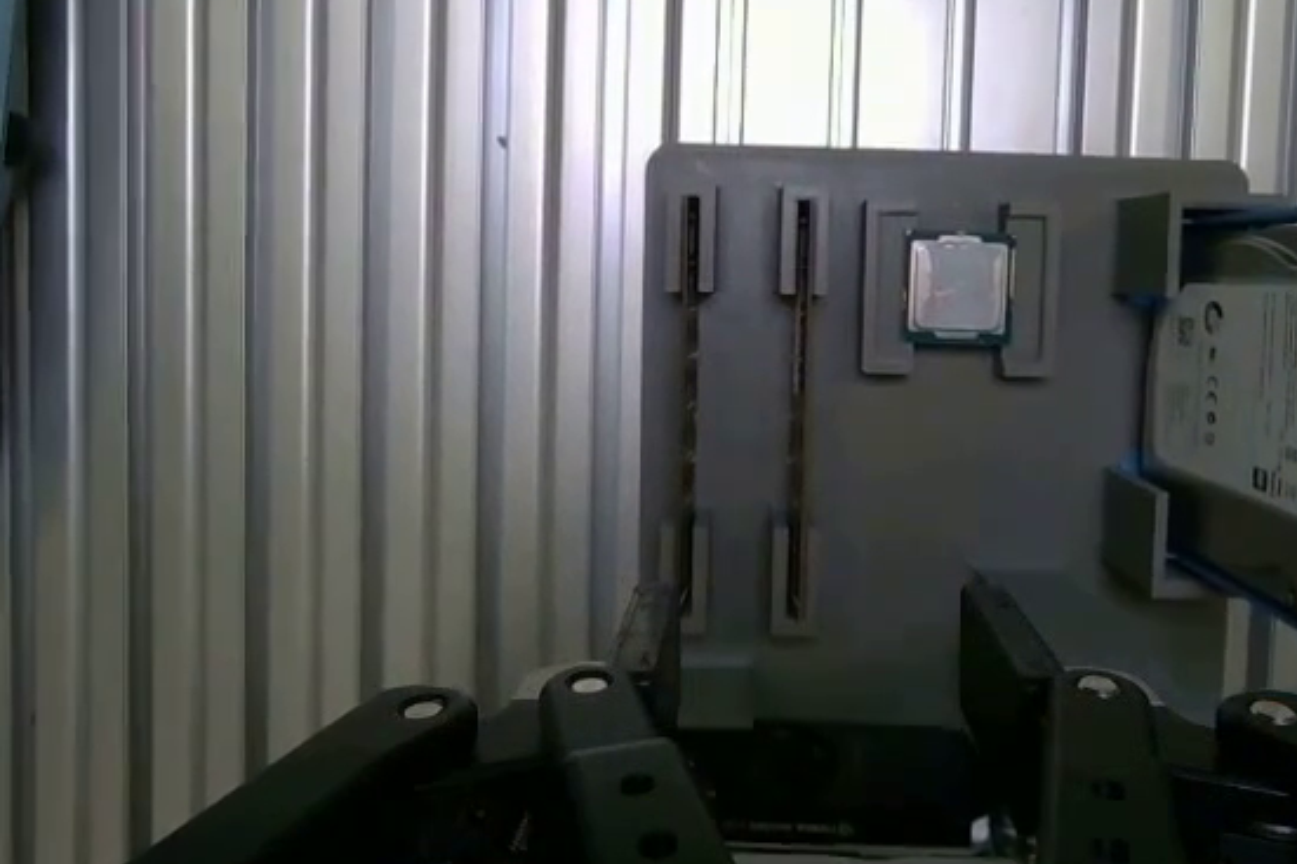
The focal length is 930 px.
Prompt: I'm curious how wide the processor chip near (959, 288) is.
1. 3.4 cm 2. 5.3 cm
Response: 1.

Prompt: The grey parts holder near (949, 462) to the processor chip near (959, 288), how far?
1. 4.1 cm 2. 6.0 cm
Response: 2.

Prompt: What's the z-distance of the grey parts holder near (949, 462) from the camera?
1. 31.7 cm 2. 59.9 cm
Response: 1.

